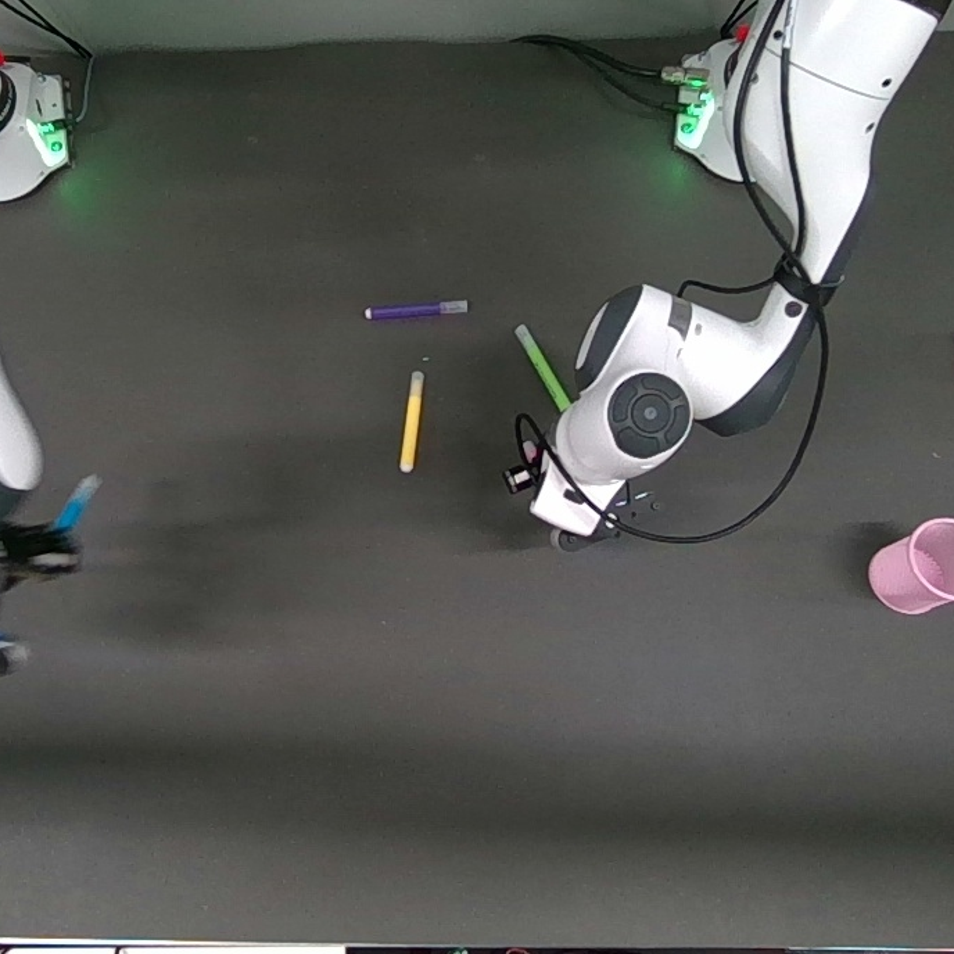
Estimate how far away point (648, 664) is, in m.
1.01
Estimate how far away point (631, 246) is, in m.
1.20
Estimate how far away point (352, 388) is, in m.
1.15
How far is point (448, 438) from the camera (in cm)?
111.5
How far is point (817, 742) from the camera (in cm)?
97.3
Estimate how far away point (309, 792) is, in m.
0.98
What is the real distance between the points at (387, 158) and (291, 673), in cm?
70.7
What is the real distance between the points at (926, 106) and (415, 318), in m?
0.79
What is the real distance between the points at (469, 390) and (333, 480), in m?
0.21
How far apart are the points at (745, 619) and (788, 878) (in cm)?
26.6
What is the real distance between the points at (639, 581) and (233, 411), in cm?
53.2
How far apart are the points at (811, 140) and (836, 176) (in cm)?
3.8
